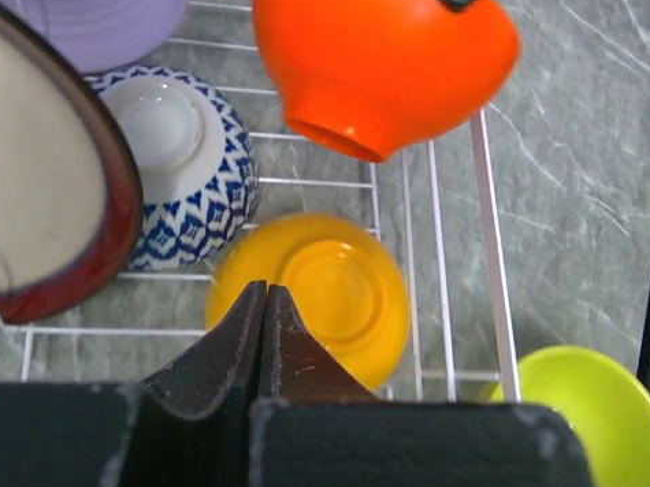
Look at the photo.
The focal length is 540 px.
How far is the spot at (270,309) from me, looking through this camera?
~120 mm

distance from camera to the spot at (267,119)?
~350 mm

The spot at (303,100) is further than the spot at (211,350) by how much?
~113 mm

How far does the camera sit from the spot at (415,166)?
~369 mm

Is the spot at (626,324) less than 200 mm from the camera? Reply YES or NO.
NO

is the camera less than 800 mm away from the spot at (478,222)
Reply YES or NO.
YES

